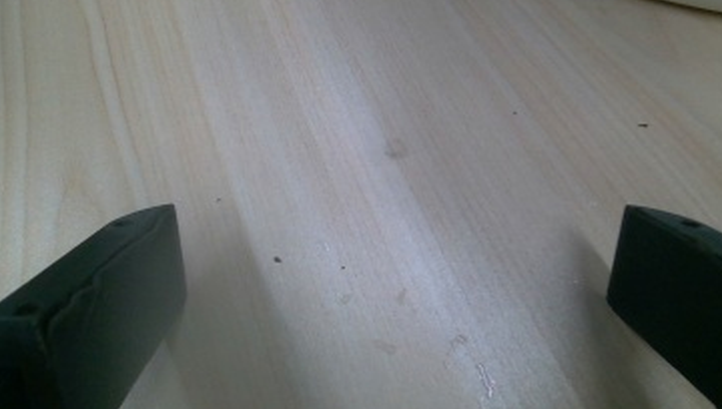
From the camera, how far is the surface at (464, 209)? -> around 0.106 m
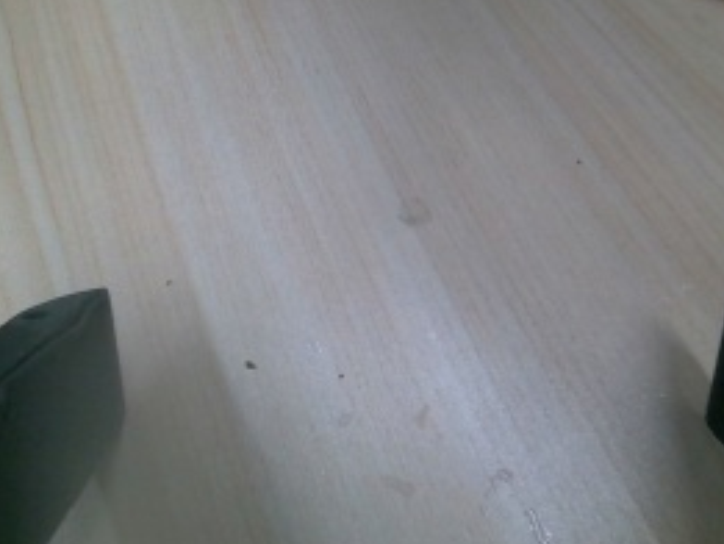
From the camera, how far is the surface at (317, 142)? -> around 0.121 m
